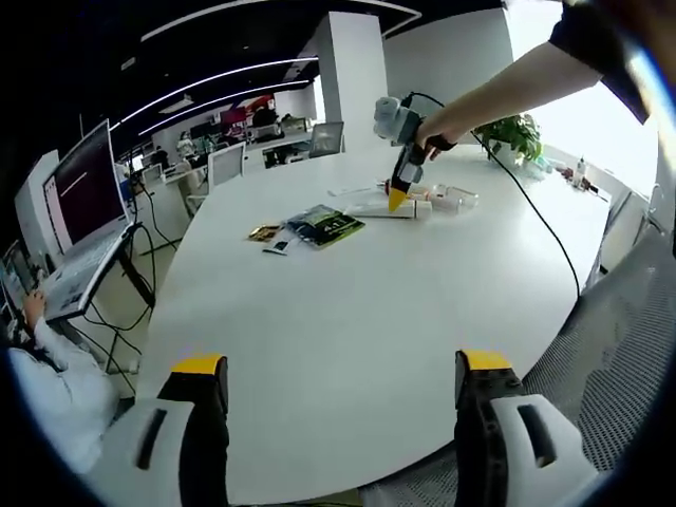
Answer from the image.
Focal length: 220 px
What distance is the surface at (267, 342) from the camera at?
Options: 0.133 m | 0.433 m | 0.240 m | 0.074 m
0.240 m
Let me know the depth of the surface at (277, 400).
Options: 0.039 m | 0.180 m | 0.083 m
0.180 m
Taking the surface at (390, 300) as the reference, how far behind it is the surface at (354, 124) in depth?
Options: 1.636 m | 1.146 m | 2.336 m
2.336 m
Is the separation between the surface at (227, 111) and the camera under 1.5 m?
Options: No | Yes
No
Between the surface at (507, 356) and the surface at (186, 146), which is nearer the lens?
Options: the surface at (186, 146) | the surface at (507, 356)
the surface at (507, 356)
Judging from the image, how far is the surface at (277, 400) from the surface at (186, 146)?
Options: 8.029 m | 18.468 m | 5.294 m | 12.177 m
5.294 m
